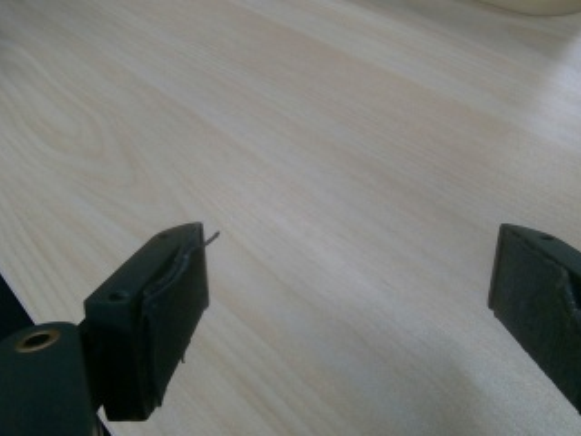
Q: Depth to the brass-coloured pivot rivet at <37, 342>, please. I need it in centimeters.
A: 6.4 cm
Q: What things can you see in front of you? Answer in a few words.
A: Gripper fingers, a tabletop, a pale object's edge
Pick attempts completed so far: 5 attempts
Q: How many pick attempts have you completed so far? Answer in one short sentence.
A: I have completed 5 attempts so far.
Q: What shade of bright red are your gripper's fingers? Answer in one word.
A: Black
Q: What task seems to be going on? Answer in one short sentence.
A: No clear task is visible, as my gripper is just open and empty over a surface.
